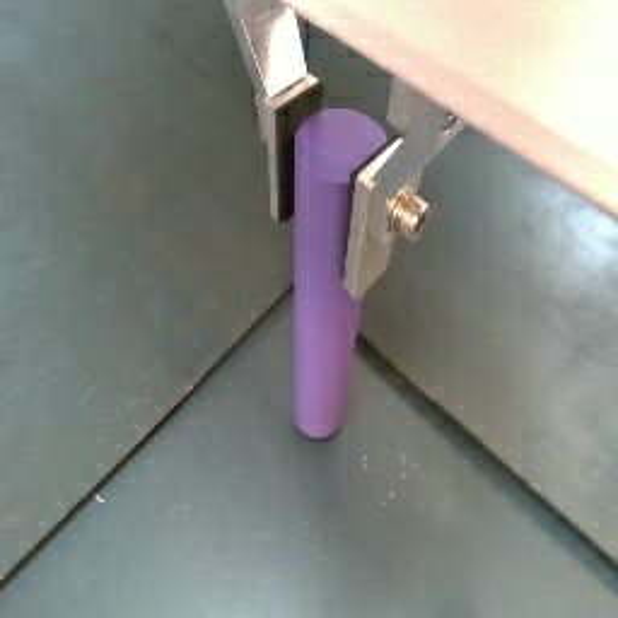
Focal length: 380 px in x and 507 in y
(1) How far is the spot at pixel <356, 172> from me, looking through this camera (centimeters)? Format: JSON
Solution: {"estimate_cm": 13.0}
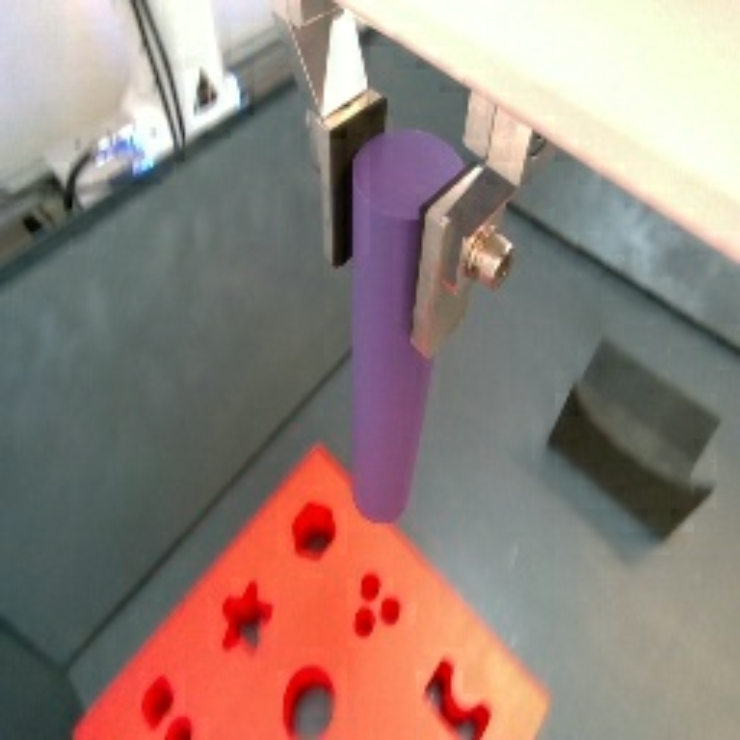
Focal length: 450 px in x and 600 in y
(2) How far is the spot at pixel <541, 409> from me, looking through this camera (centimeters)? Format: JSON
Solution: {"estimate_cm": 48.1}
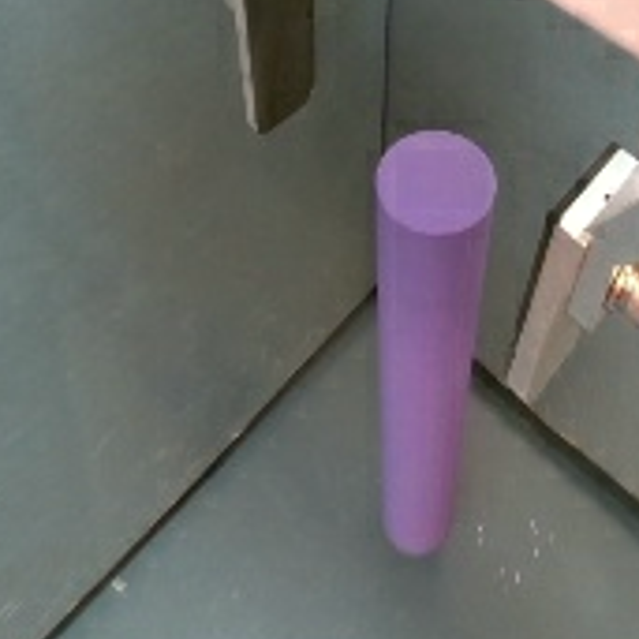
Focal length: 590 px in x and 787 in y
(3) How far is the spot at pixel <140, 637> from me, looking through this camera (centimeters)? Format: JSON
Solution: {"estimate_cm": 25.7}
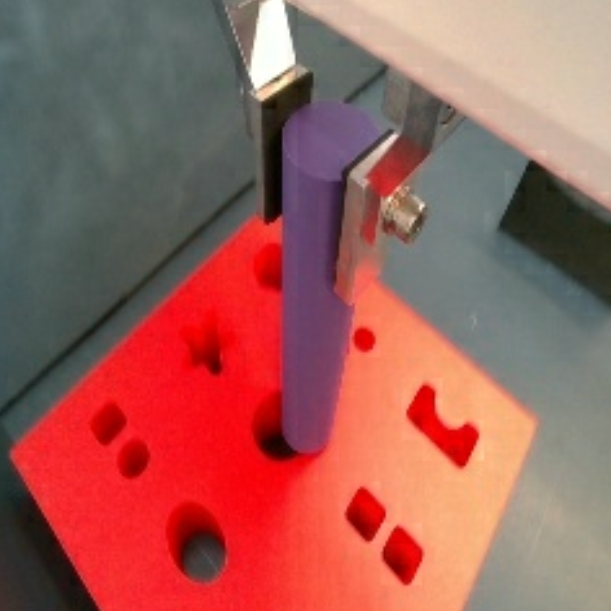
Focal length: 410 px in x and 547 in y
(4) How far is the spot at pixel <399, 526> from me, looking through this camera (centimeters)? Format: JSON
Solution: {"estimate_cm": 22.7}
